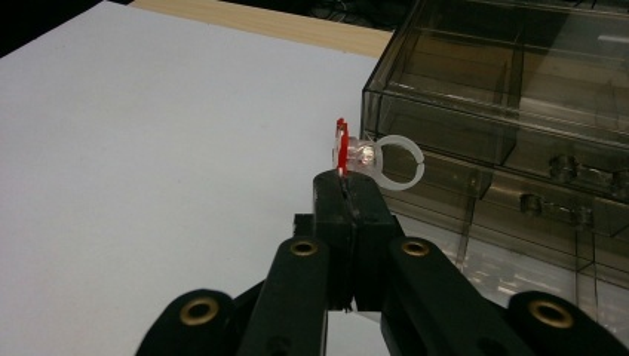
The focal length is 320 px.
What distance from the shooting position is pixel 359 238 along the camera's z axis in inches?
3.03

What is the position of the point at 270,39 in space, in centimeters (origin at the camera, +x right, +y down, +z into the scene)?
(-5.4, -17.4, 40.5)

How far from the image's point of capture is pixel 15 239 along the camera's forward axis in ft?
0.815

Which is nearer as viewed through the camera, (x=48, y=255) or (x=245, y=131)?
(x=48, y=255)

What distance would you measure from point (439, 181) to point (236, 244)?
5.78 inches

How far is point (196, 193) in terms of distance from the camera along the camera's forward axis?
0.265 meters

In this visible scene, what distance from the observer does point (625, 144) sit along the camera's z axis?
0.140 meters

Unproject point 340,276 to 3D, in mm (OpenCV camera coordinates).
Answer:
(7, 25, 81)

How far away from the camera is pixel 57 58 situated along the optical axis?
40.9 cm

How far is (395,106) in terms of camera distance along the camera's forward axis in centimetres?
17.5

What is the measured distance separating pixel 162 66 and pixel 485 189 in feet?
1.216

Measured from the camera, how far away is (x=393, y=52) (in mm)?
195

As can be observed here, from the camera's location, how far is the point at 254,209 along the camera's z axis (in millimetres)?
252

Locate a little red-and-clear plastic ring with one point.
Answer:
[367,157]

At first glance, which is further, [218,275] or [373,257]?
[218,275]

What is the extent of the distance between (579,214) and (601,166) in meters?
0.035

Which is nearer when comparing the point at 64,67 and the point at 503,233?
the point at 503,233

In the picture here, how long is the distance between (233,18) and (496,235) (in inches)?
16.81
